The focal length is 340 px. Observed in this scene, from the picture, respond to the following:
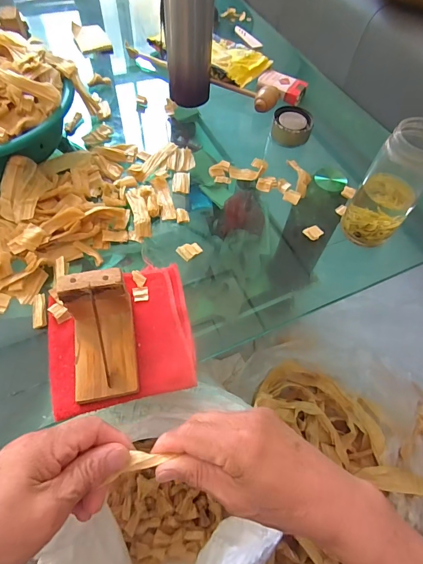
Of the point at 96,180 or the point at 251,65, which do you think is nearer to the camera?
the point at 96,180

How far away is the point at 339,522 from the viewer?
0.713 ft

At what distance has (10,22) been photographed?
0.529 metres

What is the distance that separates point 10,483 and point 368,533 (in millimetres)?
226

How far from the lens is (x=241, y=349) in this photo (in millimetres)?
822

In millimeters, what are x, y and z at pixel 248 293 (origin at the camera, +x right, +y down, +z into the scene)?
(79, 24, 719)

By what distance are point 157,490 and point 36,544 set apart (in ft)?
1.322

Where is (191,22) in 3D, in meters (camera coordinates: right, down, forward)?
(-0.030, -0.390, 0.504)

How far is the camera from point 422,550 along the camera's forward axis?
22.1cm

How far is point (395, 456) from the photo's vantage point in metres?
0.666

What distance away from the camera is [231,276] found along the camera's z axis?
0.701 meters

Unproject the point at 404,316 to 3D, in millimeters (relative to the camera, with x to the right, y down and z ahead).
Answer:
(522, 94, 908)

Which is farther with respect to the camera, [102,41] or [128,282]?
[102,41]

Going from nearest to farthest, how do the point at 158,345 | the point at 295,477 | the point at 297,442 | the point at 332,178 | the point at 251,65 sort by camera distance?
the point at 295,477 < the point at 297,442 < the point at 158,345 < the point at 332,178 < the point at 251,65

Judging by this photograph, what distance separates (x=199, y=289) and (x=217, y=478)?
48.0cm

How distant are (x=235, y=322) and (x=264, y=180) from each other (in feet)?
1.005

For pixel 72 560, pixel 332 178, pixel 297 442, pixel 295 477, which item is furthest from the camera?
pixel 332 178

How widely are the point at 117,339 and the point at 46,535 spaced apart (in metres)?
0.182

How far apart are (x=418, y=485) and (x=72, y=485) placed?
692 mm

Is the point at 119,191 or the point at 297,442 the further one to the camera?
the point at 119,191

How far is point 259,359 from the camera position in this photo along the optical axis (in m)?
0.734

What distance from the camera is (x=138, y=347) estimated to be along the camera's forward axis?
0.370 metres

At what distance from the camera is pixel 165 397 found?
418 mm
